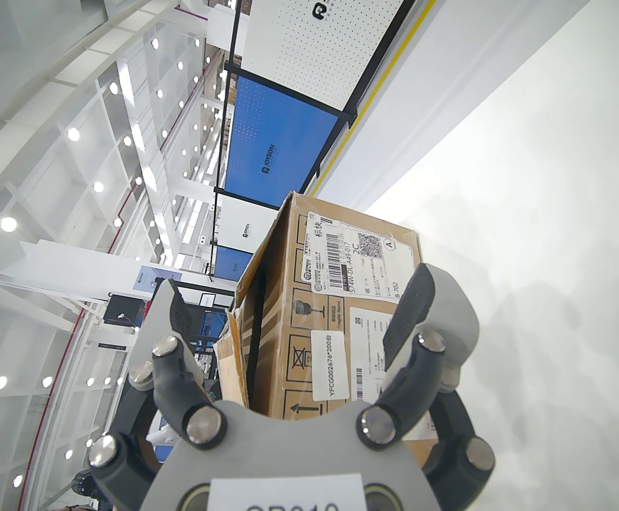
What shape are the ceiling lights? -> Small and round
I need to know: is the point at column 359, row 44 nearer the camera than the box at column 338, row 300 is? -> no
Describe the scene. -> A gray two-fingered gripper is positioned around a brown cardboard box covered with white labels and printed symbols. Behind it are blue and white panels in black frames, inside a large, bright hall with many ceiling lights. The view is tilted, and a plain white surface fills the right side.
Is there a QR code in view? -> Yes, on a white label
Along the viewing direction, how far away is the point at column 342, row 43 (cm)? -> 163.8 centimetres
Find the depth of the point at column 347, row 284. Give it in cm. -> 21.4 centimetres
